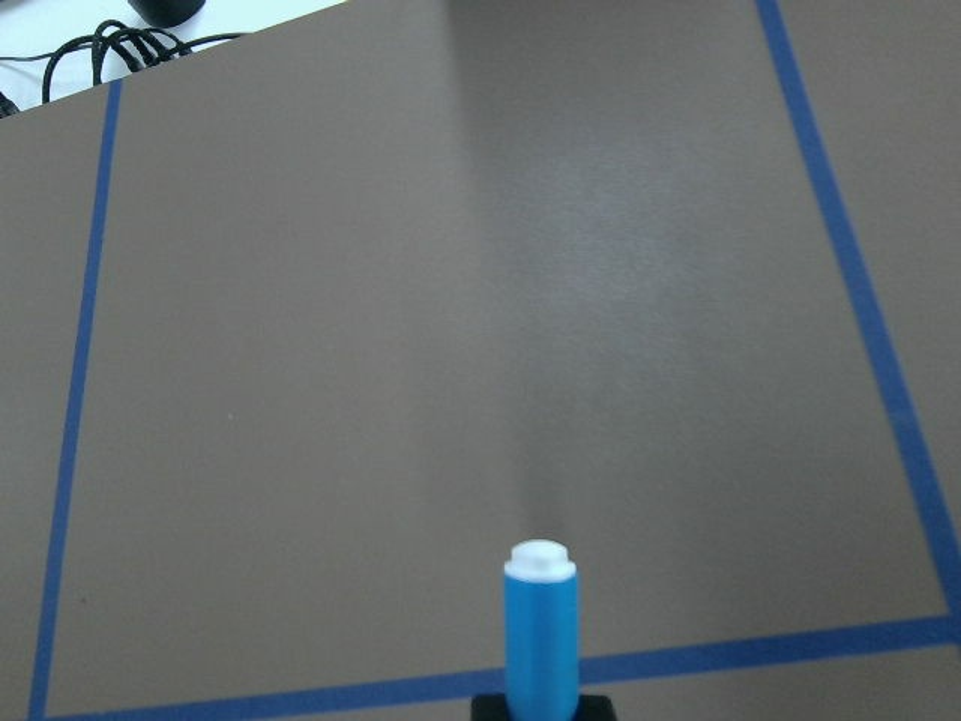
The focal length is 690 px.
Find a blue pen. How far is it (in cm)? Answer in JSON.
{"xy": [538, 571], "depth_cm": 14.4}
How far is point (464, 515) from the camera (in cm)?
31.0
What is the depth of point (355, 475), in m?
0.33
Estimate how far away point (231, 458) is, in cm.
35.0
